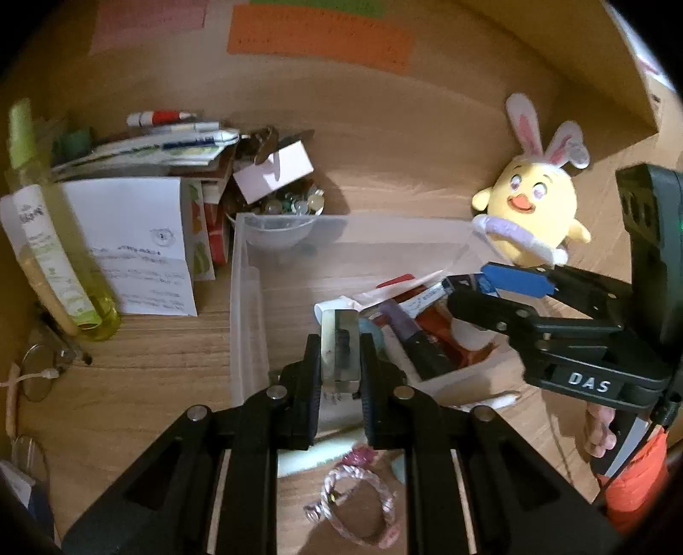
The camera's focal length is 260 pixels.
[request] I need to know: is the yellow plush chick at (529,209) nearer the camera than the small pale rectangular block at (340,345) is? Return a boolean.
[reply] false
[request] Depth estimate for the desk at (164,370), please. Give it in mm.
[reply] 170 mm
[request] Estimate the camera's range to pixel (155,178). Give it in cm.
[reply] 12.6 cm
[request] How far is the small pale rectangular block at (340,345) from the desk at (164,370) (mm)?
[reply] 164 mm
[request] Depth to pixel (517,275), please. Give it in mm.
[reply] 159 mm
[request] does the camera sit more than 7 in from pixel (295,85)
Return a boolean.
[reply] true
